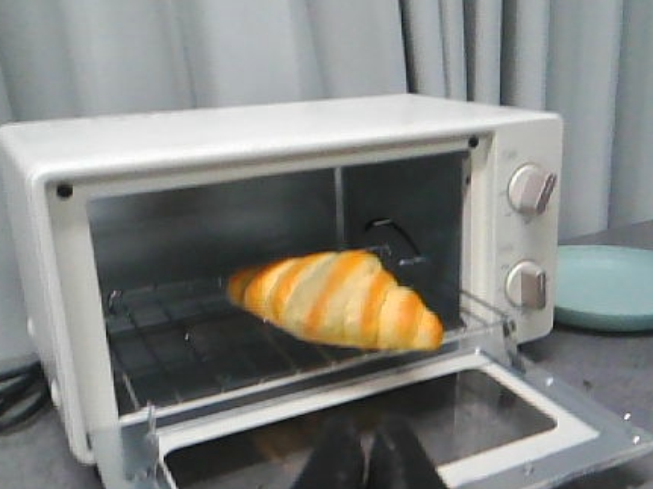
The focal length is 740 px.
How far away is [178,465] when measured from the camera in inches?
18.62

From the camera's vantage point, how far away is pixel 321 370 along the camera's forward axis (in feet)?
1.643

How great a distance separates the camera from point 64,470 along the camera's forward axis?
48.0 centimetres

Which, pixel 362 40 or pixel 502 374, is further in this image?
pixel 362 40

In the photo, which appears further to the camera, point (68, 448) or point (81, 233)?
point (68, 448)

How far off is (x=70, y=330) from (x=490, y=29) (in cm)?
55.7

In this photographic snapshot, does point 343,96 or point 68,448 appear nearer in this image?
point 68,448

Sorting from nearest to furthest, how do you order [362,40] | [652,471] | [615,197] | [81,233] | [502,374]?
[81,233]
[652,471]
[502,374]
[362,40]
[615,197]

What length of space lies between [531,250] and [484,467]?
0.192m

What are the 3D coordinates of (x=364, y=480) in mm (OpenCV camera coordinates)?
(5, 29, 91)

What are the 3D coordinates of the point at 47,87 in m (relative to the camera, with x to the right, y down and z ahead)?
(-0.225, -0.128, 0.626)

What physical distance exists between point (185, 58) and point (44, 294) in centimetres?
32.8

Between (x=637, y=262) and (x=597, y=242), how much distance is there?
0.140 meters

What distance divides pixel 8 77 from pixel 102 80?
6.9cm

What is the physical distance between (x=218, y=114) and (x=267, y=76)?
125 mm

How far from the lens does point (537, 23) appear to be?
31.76 inches

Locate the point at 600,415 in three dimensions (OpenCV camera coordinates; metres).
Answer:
(0.168, 0.105, 0.450)

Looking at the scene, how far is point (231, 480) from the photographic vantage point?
456 millimetres

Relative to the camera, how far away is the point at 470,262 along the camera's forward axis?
1.779ft

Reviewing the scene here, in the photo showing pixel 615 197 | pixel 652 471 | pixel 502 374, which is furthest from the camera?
pixel 615 197

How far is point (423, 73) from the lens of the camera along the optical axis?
30.14 inches

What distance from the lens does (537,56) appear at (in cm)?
81.9

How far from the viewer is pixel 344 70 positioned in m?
0.739
